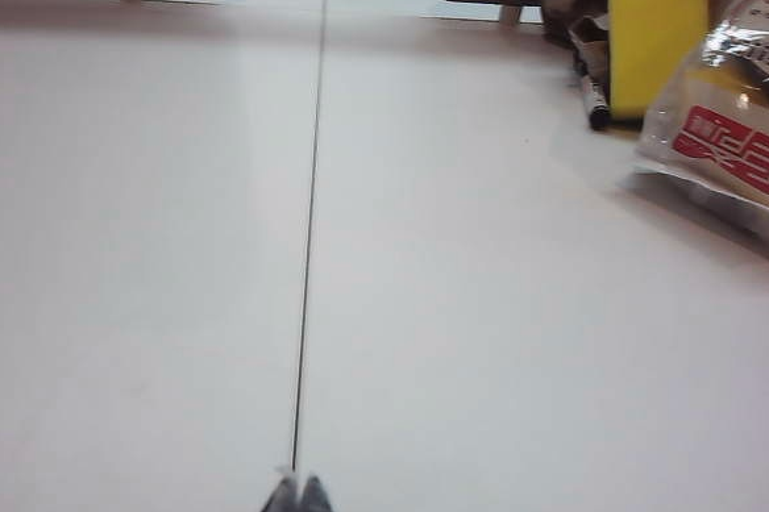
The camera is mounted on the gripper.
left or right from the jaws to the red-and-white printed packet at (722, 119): Right
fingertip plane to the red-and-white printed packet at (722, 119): 0.278 m
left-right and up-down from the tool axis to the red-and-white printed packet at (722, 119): Right 0.213 m; down 0.036 m
